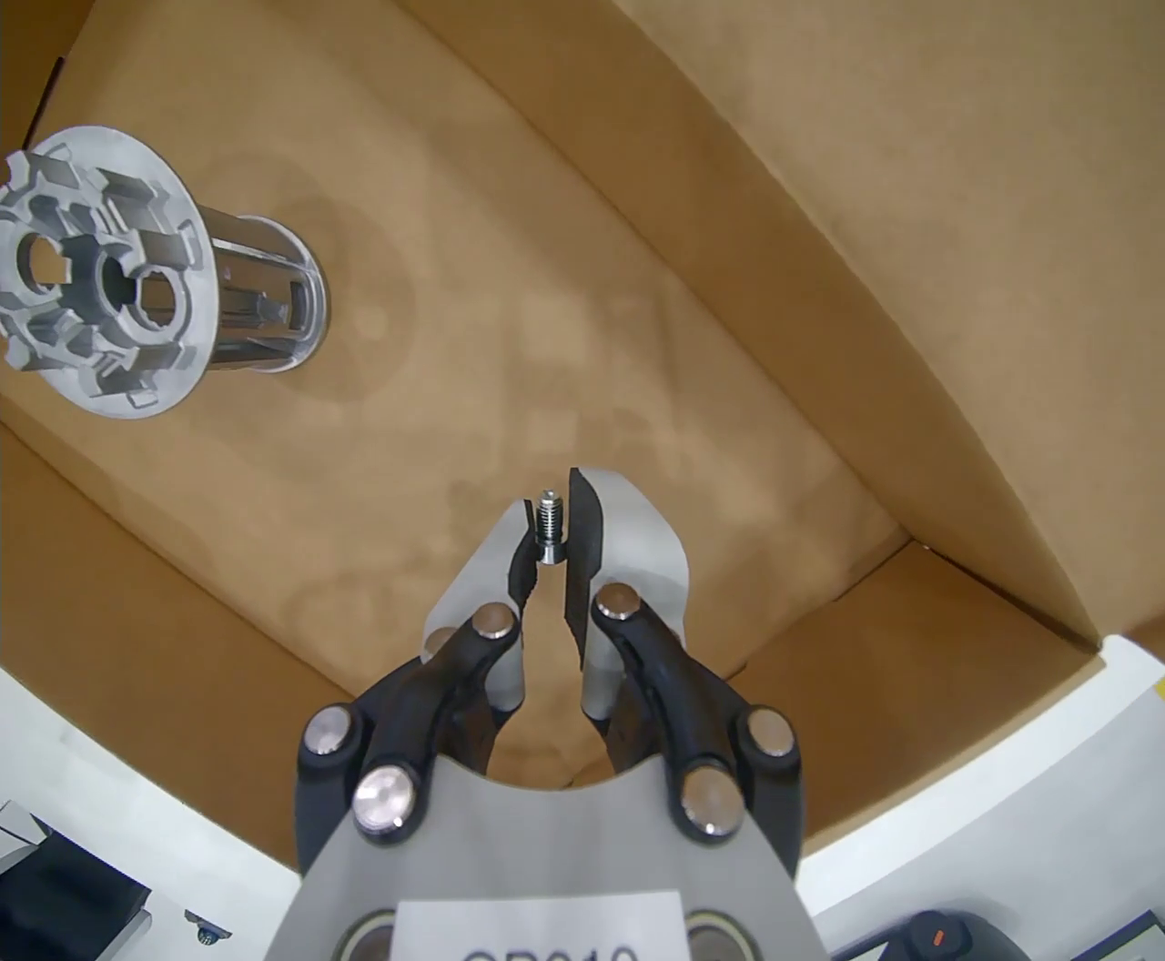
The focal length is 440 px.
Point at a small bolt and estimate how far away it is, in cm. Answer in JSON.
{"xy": [551, 526], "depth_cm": 11.4}
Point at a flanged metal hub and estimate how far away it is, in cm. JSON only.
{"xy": [136, 280], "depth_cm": 8.2}
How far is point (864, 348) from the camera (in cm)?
7.5
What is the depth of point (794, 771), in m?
0.06
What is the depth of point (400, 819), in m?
0.05
